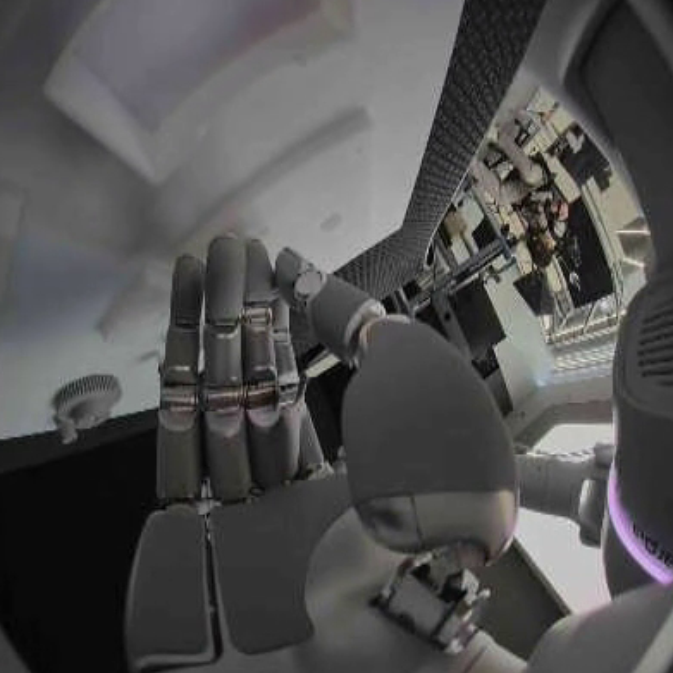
Point <431, 107> lies at roughly 11 centimetres from the camera.
Between point <451, 216> and point <202, 231>, the one that comes first in depth is point <202, 231>.
From the lens, point <334, 183> is about 12 centimetres away.
